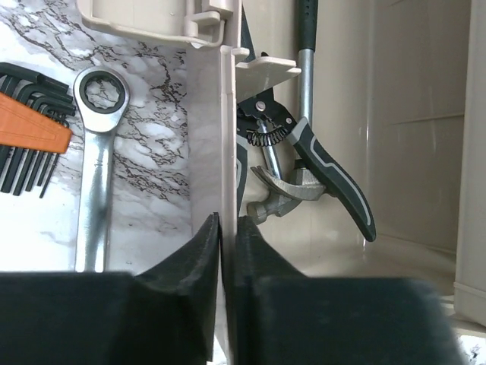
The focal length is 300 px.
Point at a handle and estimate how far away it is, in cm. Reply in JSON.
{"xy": [328, 171], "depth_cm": 22.0}
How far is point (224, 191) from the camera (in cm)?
12.0
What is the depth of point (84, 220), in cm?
18.8
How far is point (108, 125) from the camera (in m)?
0.18
